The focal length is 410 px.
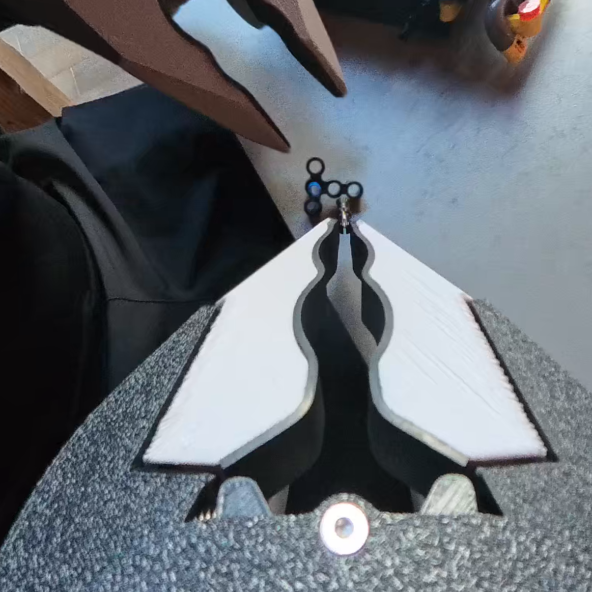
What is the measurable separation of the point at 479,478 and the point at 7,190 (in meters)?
0.317

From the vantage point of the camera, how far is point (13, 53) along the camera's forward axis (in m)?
0.993

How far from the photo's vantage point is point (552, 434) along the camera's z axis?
6.4 cm

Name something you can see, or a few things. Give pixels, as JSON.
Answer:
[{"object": "small pin", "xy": [342, 209]}]

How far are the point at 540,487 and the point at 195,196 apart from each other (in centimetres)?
33.4

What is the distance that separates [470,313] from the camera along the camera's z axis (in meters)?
0.090

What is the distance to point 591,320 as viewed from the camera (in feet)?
0.420

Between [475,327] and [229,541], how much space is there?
0.062m

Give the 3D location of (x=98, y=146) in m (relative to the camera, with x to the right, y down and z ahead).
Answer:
(-0.156, -0.123, 0.348)

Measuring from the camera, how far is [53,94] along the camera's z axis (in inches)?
42.08

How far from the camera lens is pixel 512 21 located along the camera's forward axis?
5.93 inches

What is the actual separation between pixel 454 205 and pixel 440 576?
5.37 inches

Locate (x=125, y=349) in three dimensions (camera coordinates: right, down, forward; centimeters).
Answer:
(-10.4, 3.2, 27.9)

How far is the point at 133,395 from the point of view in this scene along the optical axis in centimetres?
8.0

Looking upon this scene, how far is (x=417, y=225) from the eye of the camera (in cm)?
15.8
